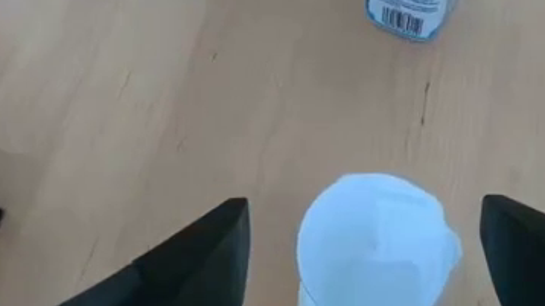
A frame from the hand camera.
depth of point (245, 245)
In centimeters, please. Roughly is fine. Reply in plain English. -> Point (245, 245) sits about 10 centimetres away.
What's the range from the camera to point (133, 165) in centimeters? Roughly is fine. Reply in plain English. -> About 23 centimetres from the camera.
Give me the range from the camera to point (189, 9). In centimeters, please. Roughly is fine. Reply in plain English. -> About 25 centimetres.
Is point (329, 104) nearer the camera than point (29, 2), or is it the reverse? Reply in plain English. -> point (329, 104)
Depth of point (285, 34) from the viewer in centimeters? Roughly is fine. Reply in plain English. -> 24 centimetres.
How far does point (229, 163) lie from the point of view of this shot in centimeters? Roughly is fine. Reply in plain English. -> Roughly 22 centimetres from the viewpoint.
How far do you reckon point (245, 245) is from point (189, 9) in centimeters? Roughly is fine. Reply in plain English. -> The distance is about 18 centimetres.
